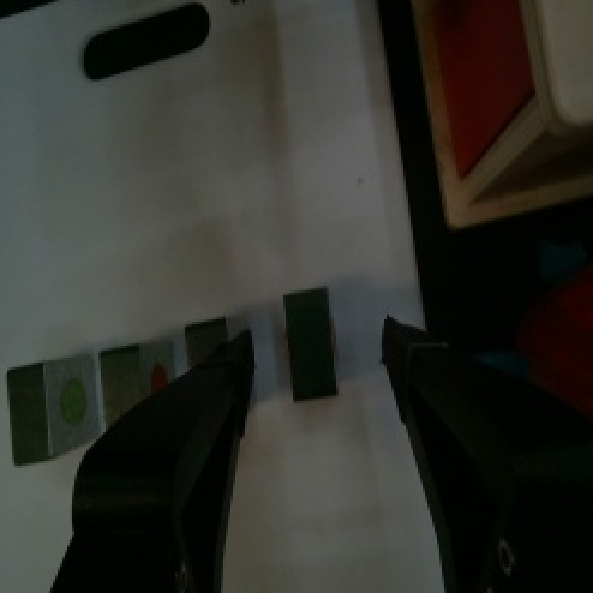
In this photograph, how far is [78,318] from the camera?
22.1 cm

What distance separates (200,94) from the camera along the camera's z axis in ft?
0.729

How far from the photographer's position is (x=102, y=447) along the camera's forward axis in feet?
0.250

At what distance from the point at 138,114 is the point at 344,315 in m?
0.153

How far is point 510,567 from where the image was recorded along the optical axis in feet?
0.239

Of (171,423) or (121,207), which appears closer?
(171,423)

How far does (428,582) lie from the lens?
0.189 meters

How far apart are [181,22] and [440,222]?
0.176 metres

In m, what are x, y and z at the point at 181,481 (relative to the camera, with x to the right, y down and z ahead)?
(-0.023, 0.028, 0.075)

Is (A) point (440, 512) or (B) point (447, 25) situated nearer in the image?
(A) point (440, 512)

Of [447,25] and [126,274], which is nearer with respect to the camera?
[447,25]

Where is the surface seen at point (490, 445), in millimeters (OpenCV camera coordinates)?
(40, 23, 77)

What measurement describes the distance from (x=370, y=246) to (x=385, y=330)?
7.0 cm

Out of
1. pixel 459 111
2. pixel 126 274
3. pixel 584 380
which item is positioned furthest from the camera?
pixel 126 274

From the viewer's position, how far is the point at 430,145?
0.672 ft

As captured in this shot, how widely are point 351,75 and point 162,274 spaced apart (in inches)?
5.43

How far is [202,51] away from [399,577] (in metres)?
0.246

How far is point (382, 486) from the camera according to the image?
7.66 inches

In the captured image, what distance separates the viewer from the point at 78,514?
0.070 metres

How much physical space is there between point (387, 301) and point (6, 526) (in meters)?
0.240

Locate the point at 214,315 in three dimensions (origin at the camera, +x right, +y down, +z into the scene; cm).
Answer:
(-4.6, 0.8, 21.2)

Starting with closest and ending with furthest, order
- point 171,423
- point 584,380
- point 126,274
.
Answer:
1. point 171,423
2. point 584,380
3. point 126,274

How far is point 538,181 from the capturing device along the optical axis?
0.595ft
